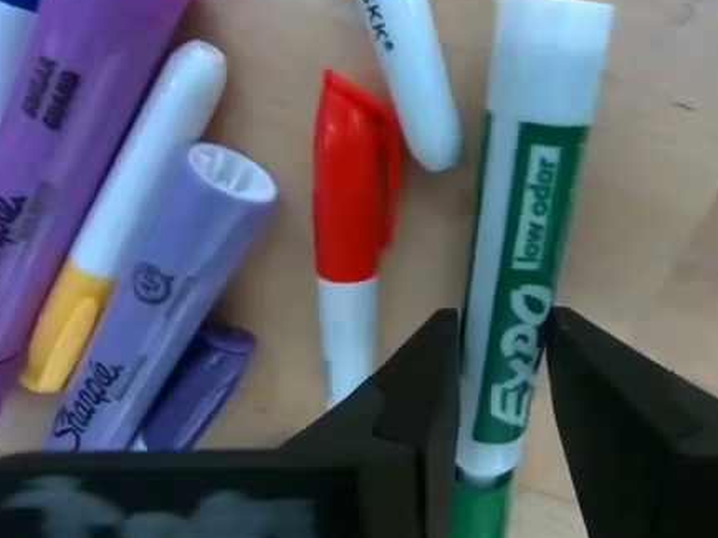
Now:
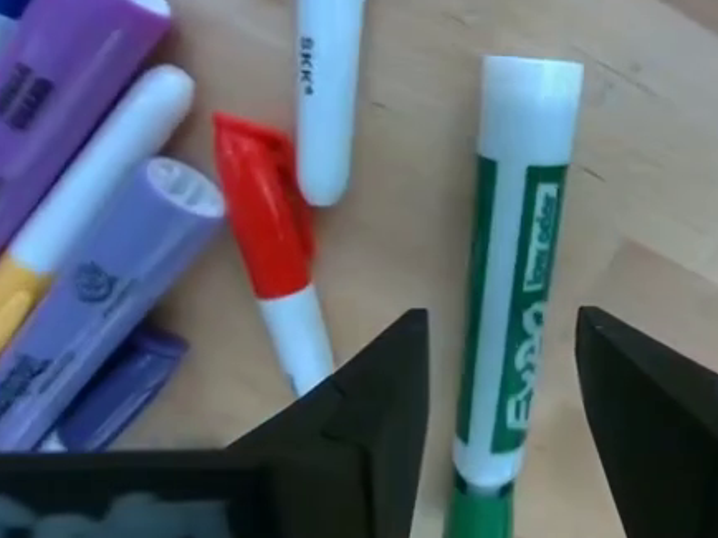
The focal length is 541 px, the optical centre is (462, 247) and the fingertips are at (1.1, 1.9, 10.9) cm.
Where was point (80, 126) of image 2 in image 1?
[117, 118]
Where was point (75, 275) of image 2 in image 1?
[133, 277]
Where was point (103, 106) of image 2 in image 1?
[137, 94]
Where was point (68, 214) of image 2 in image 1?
[120, 213]
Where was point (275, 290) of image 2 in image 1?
[350, 275]
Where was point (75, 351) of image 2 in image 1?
[146, 355]
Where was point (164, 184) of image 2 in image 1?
[208, 172]
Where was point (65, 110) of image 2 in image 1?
[97, 102]
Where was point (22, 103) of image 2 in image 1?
[52, 100]
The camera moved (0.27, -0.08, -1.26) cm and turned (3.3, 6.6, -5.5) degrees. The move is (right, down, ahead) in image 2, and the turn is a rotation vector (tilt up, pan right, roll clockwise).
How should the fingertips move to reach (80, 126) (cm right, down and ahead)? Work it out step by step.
Same point in image 1: (117, 118)
Lens distortion: small
Corrected for the turn = (117, 118) rotated by (-3.3, -6.6, 5.5) degrees = (42, 103)
Disparity in x = 42 − 80 = -38 px
Pixels from centre = 42 − 462 = -420 px
Depth = (focal length × move right − pixels from centre × move ahead) ÷ disparity = (541 × 0.27 − (-420) × (-1.26)) ÷ (-38) = (146.07 − 529.2) ÷ (-38) = -383.13 ÷ (-38) = 10.1 cm
Right of the camera = (x − centre x) × depth ÷ focal length = (80 − 462) × 10.1 ÷ 541 = -7.1 cm
Down from the camera = (y − centre y) × depth ÷ focal length = (126 − 247) × 10.1 ÷ 541 = -2.3 cm
Offset = (right, down, depth) − fingertips = (-7.1, -2.3, 10.1) − (1.1, 1.9, 10.9) = (-8.2, -4.2, -0.8) cm
Between the fingers? no
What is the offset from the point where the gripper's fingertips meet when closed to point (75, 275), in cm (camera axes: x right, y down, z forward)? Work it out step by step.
Same point in image 1: (133, 277)
Lens distortion: small
Corrected for the turn = (133, 277) rotated by (-3.3, -6.6, 5.5) degrees = (36, 275)
Disparity in x = 36 − 75 = -39 px
Pixels from centre = 36 − 462 = -426 px
Depth = (focal length × move right − pixels from centre × move ahead) ÷ disparity = (541 × 0.27 − (-426) × (-1.26)) ÷ (-39) = (146.07 − 536.76) ÷ (-39) = -390.69 ÷ (-39) = 10.0 cm
Right of the camera = (x − centre x) × depth ÷ focal length = (75 − 462) × 10.0 ÷ 541 = -7.2 cm
Down from the camera = (y − centre y) × depth ÷ focal length = (275 − 247) × 10.0 ÷ 541 = 0.5 cm
Offset = (right, down, depth) − fingertips = (-7.2, 0.5, 10.0) − (1.1, 1.9, 10.9) = (-8.3, -1.4, -0.9) cm
Between the fingers? no
